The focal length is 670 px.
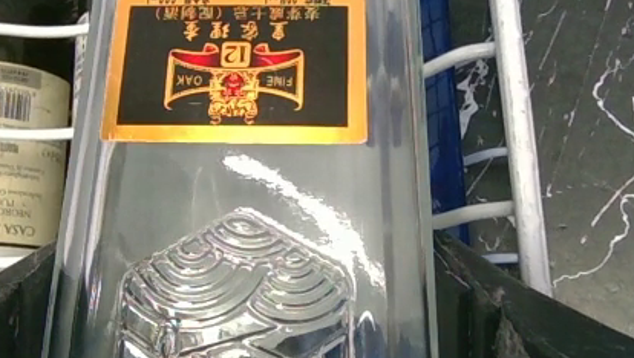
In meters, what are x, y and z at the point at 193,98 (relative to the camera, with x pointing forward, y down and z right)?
(0.112, -0.014, -0.021)

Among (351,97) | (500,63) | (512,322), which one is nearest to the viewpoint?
(512,322)

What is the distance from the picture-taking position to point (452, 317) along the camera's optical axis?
4.62 inches

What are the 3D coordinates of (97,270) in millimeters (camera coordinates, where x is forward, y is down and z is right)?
(104, 14, -35)

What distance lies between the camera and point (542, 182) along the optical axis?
0.896 feet

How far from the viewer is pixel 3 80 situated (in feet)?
0.898

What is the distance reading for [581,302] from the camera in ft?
0.851

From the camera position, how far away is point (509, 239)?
266 mm

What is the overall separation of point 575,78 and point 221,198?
21.5cm

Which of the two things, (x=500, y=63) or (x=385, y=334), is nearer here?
(x=385, y=334)

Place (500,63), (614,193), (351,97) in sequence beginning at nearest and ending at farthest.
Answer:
(351,97) → (500,63) → (614,193)

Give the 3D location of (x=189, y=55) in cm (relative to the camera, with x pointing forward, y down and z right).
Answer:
(11.4, -2.1, -2.2)

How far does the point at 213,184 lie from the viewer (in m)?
0.108

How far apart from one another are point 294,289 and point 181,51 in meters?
0.046

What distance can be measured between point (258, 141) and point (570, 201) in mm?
194

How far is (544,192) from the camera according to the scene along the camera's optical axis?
0.272 m

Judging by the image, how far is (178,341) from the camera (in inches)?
3.93

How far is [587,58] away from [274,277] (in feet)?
0.729

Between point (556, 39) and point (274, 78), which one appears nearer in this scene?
point (274, 78)

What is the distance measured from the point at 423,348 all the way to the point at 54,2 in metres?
0.267

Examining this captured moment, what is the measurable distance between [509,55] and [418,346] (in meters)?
0.065

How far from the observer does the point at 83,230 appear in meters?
0.107
